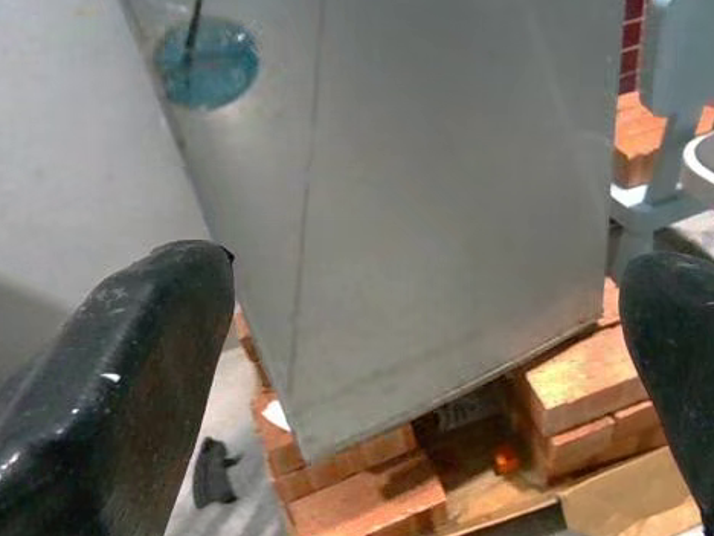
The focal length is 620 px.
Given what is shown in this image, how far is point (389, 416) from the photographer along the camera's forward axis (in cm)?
76.3

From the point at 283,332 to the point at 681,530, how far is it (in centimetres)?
61.2

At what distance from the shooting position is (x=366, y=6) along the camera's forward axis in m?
0.464

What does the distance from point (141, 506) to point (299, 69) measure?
1.439 feet

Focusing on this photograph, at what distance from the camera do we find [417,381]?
74.5cm

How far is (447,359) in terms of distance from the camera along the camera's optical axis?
74.7cm

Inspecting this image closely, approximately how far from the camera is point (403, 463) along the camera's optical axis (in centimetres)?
88.8

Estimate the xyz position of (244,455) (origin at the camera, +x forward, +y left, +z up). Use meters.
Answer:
(1.065, 0.187, -0.316)

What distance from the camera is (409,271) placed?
0.634 metres

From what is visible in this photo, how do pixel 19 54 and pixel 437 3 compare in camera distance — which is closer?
pixel 437 3

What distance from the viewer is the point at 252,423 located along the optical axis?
1.116 metres

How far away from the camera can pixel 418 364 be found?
0.728 metres

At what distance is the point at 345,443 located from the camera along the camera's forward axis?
0.760m

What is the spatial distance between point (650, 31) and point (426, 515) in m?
0.678

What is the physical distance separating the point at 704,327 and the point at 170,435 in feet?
0.221

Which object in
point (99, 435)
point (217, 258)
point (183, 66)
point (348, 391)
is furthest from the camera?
point (348, 391)

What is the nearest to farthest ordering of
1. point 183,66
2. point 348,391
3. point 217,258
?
point 217,258 < point 183,66 < point 348,391

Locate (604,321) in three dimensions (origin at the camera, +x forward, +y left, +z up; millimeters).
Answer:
(839, -342, -74)

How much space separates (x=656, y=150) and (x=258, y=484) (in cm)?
79.6

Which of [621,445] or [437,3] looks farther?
[621,445]

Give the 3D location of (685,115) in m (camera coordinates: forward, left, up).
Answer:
(0.784, -0.435, 0.201)

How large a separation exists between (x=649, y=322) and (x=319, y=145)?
17.49 inches

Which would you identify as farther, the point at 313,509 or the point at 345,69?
the point at 313,509
